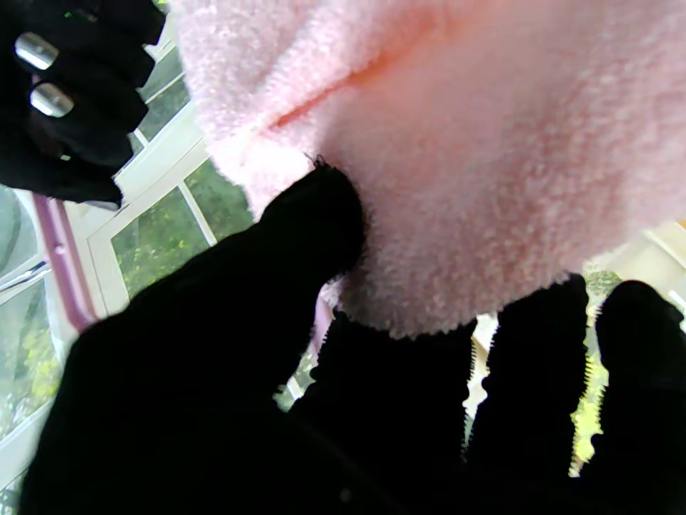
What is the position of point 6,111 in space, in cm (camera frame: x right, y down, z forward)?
(-14.3, -6.2, 17.7)

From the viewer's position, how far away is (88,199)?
0.632 feet

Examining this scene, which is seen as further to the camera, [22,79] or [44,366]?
[44,366]

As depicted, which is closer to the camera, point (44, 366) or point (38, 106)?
point (38, 106)

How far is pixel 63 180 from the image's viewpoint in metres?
0.185

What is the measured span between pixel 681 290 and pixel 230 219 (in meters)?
0.680

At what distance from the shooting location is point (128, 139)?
20.9 centimetres

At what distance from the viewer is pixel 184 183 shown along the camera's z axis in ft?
2.538

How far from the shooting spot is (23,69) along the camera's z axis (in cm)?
17.7

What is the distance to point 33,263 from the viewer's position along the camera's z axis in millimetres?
802

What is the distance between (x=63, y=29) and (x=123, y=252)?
2.158 ft

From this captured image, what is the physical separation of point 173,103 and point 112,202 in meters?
0.775

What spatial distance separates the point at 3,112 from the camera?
0.576ft

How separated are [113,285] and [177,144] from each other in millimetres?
302

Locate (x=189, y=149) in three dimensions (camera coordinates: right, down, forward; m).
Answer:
(-0.303, -0.214, 0.801)

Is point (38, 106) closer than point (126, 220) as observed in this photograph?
Yes

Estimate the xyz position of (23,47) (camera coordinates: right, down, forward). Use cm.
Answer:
(-13.2, -8.7, 17.1)

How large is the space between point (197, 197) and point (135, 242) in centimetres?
14.8

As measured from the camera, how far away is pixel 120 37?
198 mm

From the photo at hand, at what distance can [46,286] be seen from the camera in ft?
2.515

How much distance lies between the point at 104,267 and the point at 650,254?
35.39 inches
